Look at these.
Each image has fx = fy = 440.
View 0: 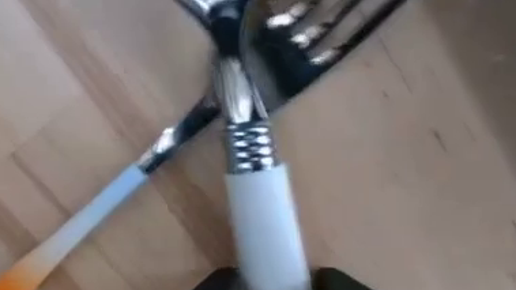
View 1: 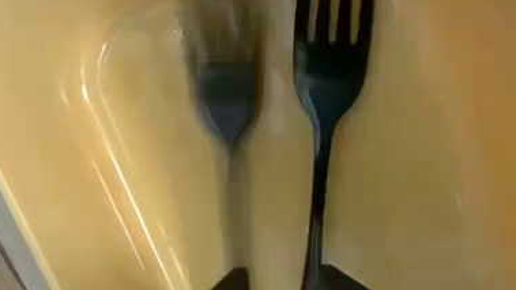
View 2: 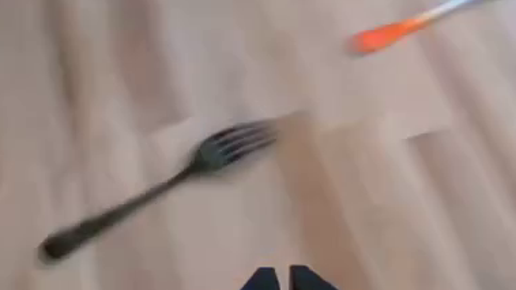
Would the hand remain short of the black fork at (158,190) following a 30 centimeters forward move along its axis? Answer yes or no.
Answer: No.
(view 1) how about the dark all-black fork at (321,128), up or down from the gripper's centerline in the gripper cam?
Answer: Up.
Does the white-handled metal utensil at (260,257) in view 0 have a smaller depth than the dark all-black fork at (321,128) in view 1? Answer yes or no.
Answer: Yes.
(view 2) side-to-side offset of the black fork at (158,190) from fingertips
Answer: Left: 6.6 centimeters.
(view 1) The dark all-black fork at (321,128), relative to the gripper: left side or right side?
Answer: Right.
